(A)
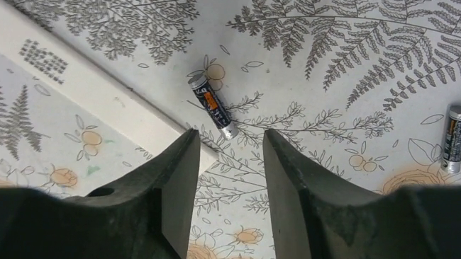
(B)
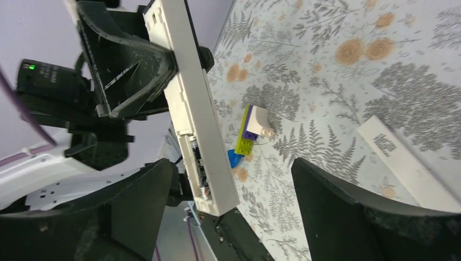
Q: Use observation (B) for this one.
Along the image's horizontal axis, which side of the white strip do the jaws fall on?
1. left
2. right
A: 1.
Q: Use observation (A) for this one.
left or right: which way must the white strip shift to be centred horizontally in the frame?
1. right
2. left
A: 1.
